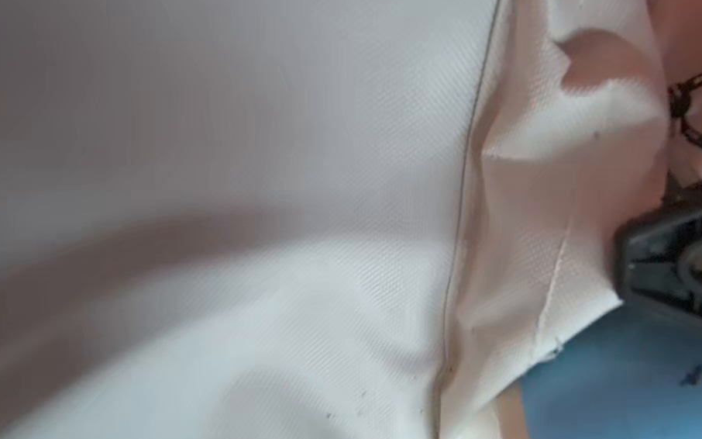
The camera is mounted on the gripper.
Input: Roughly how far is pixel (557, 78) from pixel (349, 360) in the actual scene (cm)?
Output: The actual distance between pixel (557, 78) and pixel (349, 360) is close to 9.5 cm.
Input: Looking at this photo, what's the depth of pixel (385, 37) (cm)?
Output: From where the picture was taken, pixel (385, 37) is about 13.5 cm away.
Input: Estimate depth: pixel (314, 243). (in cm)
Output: Along the camera's viewing axis, pixel (314, 243) is 14.0 cm out.
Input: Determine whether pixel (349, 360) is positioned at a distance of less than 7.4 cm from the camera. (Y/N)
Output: N.
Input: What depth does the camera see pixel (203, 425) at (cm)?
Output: The distance between the lens and pixel (203, 425) is 14.0 cm.
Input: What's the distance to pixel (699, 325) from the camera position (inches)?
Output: In this image, the depth of pixel (699, 325) is roughly 4.5 in.
